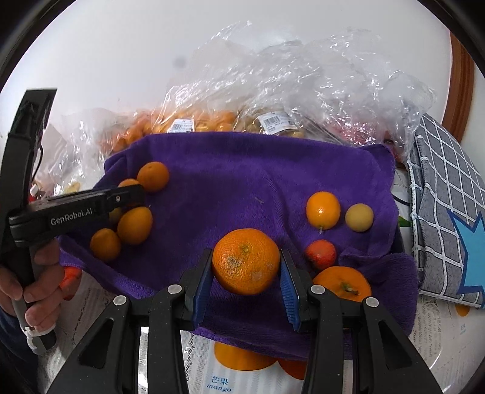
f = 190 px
Question: If the gripper traveled in a straight line from the camera to each object, which trip would be shorter, the yellow fruit at (359, 217) or the stemmed orange at (342, 283)?
a) the yellow fruit
b) the stemmed orange
Answer: b

Question: Seen by the camera, which item is not farther right, the small red fruit at (320, 255) or the larger rough-skinned mandarin at (245, 261)?
a) the small red fruit
b) the larger rough-skinned mandarin
Answer: b

Question: Would it be false to say the larger rough-skinned mandarin at (245, 261) is to the right of the yellow fruit at (359, 217) from the camera's view?
a) yes
b) no
Answer: a

Question: With only the camera's flash as light, would the yellow fruit at (359, 217) receive more flash light than the stemmed orange at (342, 283)?
a) yes
b) no
Answer: b

